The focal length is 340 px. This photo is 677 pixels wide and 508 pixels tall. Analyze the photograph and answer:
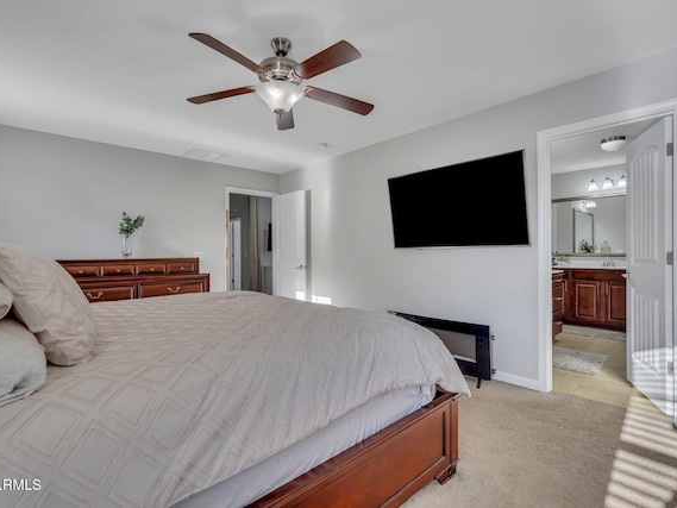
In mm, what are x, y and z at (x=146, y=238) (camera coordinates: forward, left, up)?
(4141, 2399, 192)

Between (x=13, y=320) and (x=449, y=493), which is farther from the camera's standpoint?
(x=449, y=493)

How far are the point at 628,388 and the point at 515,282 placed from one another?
4.16 ft

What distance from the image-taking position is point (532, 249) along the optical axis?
294 centimetres

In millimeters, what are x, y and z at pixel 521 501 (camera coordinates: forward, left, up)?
(1609, -852, -1156)

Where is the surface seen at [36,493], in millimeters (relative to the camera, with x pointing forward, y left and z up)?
(681, 629, -497)

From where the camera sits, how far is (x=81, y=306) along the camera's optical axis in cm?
126

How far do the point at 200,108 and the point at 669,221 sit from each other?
3726mm

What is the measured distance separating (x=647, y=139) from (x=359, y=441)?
308cm

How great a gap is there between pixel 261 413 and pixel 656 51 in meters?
3.28

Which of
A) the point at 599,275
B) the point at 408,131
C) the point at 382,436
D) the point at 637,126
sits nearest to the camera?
the point at 382,436

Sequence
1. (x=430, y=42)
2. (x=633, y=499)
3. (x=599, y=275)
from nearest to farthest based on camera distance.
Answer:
1. (x=633, y=499)
2. (x=430, y=42)
3. (x=599, y=275)

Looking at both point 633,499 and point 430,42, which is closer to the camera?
point 633,499

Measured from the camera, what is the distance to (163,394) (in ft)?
3.00

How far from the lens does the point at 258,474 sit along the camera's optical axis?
3.43 feet

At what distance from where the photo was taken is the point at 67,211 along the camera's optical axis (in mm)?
3603

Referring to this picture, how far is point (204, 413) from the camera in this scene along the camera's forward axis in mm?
943

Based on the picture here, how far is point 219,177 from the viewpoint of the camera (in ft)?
15.8

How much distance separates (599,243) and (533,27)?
469 centimetres

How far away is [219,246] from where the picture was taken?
15.7 feet

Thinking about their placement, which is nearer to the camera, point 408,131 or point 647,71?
point 647,71

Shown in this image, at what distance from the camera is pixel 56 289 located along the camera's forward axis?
1.14 meters

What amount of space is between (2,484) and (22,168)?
3.98 metres
